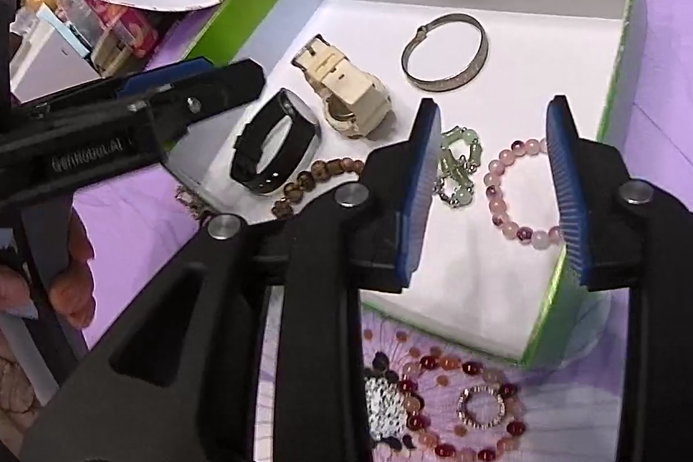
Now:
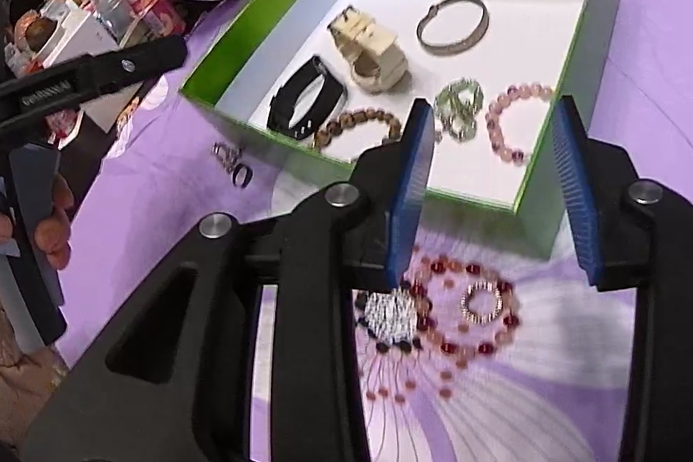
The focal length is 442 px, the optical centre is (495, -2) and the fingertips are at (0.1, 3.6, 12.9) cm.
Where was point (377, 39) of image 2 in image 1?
[349, 83]
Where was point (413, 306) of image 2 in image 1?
[402, 402]
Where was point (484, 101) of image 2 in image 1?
[483, 157]
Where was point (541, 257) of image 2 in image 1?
[552, 362]
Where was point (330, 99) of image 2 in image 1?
[300, 144]
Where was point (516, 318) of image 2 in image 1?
[521, 425]
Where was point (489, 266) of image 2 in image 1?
[491, 366]
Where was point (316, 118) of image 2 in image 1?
[283, 168]
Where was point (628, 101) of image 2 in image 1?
[657, 156]
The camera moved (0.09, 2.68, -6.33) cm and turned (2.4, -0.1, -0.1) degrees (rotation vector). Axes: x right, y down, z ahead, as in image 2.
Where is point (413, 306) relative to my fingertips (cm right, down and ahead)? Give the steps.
Same point in image 1: (402, 402)
Lens distortion: too large to triangulate
Estimated depth ≈ 18.9 cm
Right of the camera ≈ -4.3 cm
Down from the camera ≈ 16.2 cm
Offset = (right, down, depth) − fingertips = (-4.3, 16.2, 18.9) − (0.1, 3.6, 12.9) = (-4.4, 12.6, 6.0) cm
Between the fingers? no
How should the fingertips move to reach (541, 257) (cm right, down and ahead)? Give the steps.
Same point in image 1: (552, 362)
Lens distortion: too large to triangulate
Estimated depth ≈ 19.2 cm
Right of the camera ≈ 2.3 cm
Down from the camera ≈ 12.9 cm
Offset = (right, down, depth) − fingertips = (2.3, 12.9, 19.2) − (0.1, 3.6, 12.9) = (2.2, 9.3, 6.3) cm
Between the fingers? no
